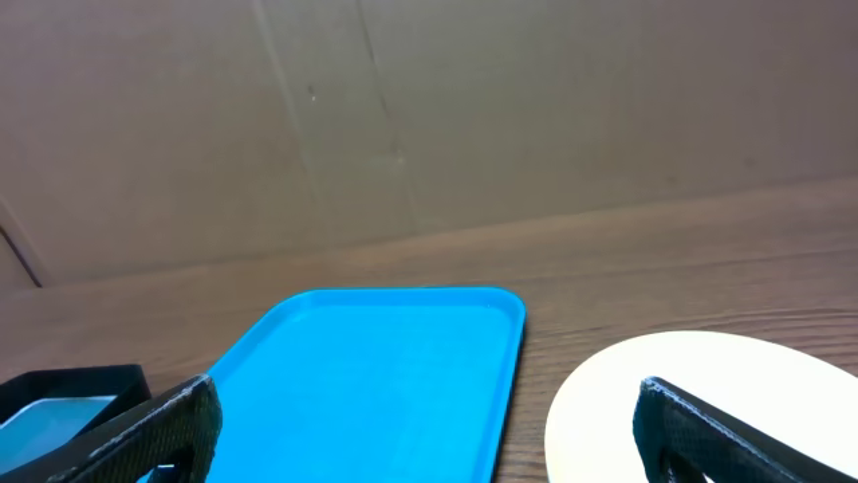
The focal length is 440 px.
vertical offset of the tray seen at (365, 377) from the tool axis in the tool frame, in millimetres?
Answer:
down 201 mm
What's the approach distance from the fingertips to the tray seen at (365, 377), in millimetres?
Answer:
230 mm
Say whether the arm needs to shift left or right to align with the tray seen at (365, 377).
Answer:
left
